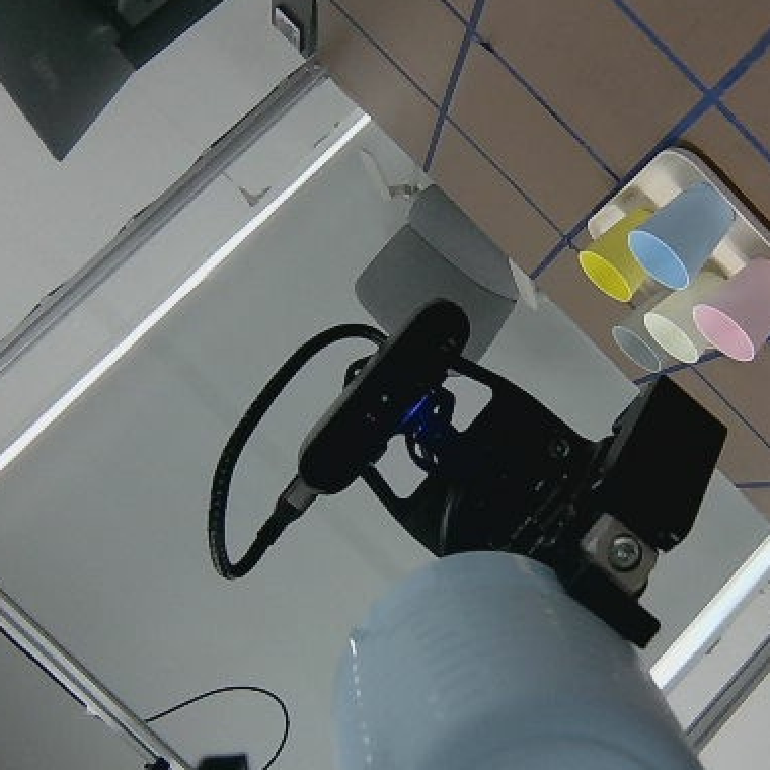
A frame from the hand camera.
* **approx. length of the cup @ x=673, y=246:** 4in.
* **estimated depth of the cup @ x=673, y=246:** 35in.
